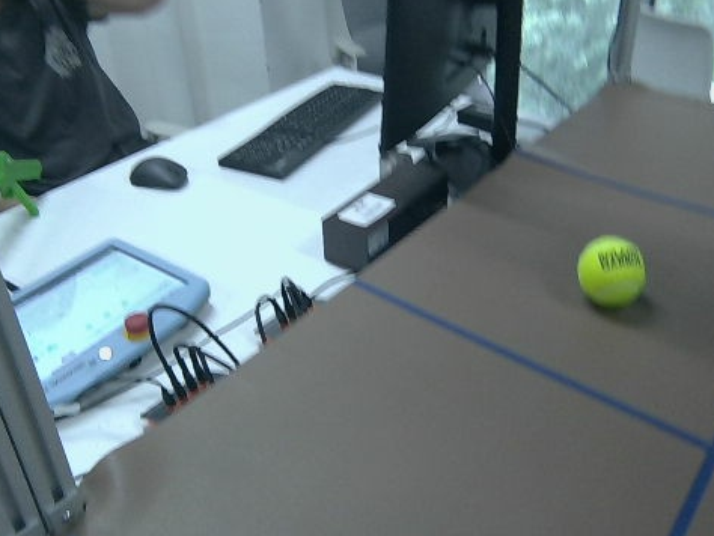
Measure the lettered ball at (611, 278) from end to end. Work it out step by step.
Physical span ≈ 7.7 cm
Edges: (611, 235), (611, 307)
Span in pixels = 307 - 235 = 72 px
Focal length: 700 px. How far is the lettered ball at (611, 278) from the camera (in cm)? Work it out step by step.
Depth = focal length · physical span / span in pixels = 700 · 7.7 / 72 = 74.9 cm
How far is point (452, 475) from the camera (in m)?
0.574
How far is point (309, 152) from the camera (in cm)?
132.3
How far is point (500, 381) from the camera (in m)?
0.663
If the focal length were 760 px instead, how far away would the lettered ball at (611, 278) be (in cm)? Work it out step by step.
Depth = focal length · physical span / span in pixels = 760 · 7.7 / 72 = 81.3 cm
